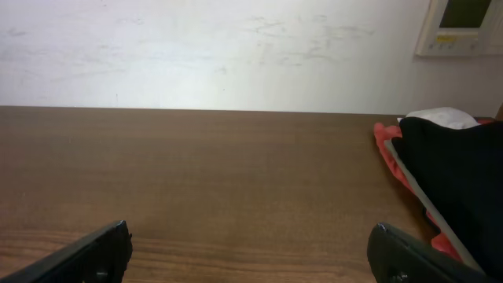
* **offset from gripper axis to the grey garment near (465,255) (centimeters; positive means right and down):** +22.2, +14.4
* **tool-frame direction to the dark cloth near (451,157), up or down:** down
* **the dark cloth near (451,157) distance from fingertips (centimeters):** 40.9
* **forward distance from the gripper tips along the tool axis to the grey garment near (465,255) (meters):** 0.118
